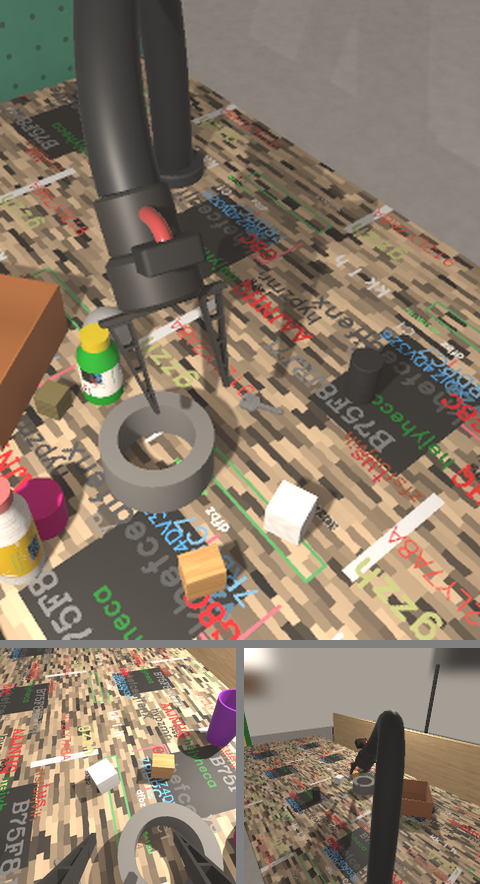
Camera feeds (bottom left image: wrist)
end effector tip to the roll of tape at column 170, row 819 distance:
81 millimetres
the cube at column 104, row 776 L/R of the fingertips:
Left
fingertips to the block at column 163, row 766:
135 millimetres
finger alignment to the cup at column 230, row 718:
Right by 156 millimetres; up by 134 millimetres
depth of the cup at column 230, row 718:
249 millimetres
